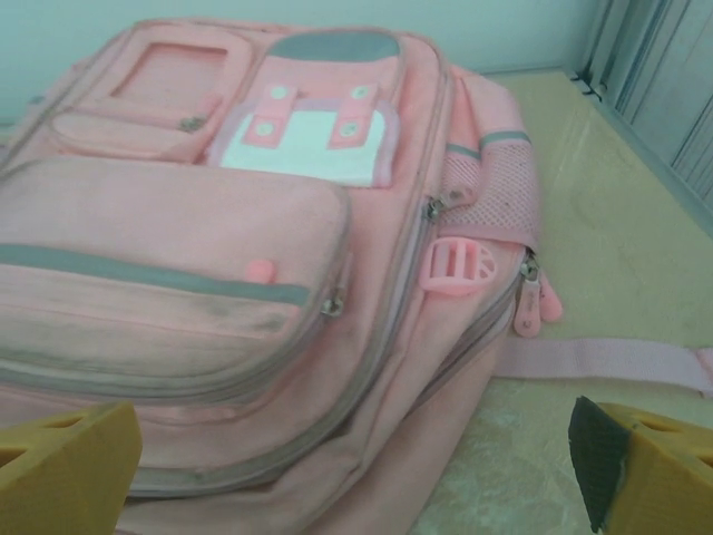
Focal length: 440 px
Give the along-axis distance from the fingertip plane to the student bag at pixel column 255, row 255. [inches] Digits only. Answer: 4.7
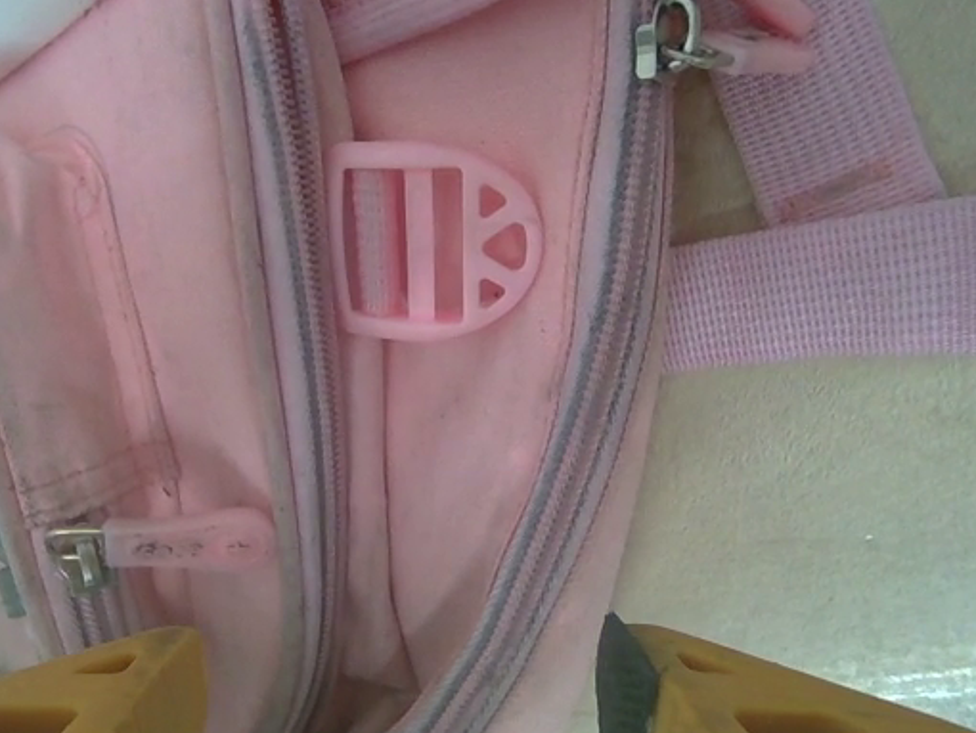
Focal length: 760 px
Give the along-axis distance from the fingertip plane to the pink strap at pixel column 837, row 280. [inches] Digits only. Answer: 2.3
